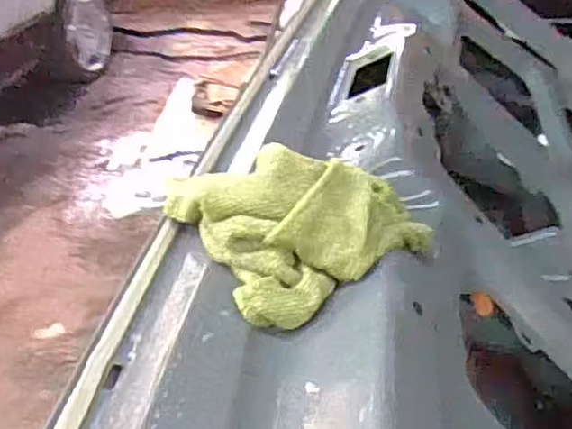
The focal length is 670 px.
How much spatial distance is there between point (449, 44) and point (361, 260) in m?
0.551

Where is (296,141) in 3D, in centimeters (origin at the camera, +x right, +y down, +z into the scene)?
(0.8, -5.4, 49.6)

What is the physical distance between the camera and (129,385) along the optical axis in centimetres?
28.7

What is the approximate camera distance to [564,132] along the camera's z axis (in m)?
0.894

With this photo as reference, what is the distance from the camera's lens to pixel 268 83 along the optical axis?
0.610m

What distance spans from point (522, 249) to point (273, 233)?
30.5 centimetres

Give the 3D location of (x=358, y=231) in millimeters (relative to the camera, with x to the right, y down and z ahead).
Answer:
(37, 9, 346)

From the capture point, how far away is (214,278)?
35.0 centimetres

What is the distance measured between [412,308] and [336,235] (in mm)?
53

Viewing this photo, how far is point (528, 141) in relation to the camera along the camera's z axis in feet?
2.609

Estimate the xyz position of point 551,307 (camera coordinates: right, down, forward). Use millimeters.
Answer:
(210, 74, 520)

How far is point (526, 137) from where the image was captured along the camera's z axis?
2.610ft

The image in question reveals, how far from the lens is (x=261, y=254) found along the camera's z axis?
0.340 meters

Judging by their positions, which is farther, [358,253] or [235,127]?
[235,127]

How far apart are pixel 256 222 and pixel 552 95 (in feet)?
2.409

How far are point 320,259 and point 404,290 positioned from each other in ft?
0.148

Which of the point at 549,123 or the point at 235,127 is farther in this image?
the point at 549,123

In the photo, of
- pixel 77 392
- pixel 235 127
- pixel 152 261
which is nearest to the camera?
pixel 77 392

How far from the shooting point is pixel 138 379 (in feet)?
0.946

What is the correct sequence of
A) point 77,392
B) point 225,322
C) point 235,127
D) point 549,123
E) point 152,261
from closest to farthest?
point 77,392, point 225,322, point 152,261, point 235,127, point 549,123

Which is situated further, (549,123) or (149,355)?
(549,123)

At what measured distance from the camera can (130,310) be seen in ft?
1.087

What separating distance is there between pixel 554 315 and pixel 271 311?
295 mm
